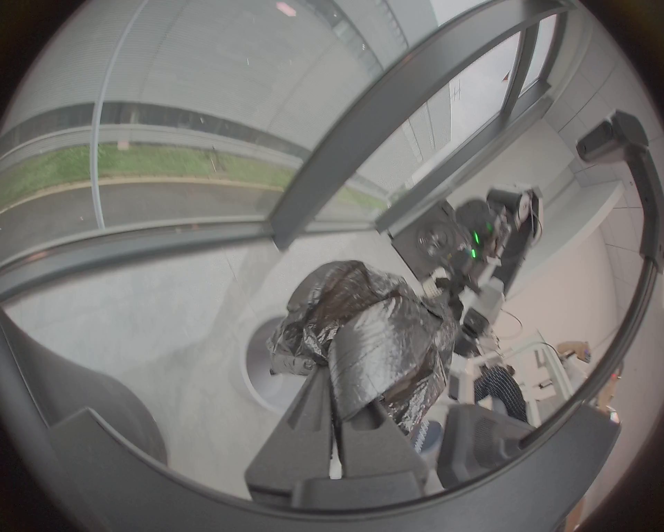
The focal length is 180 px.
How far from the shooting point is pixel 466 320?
422mm

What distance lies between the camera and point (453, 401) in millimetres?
294
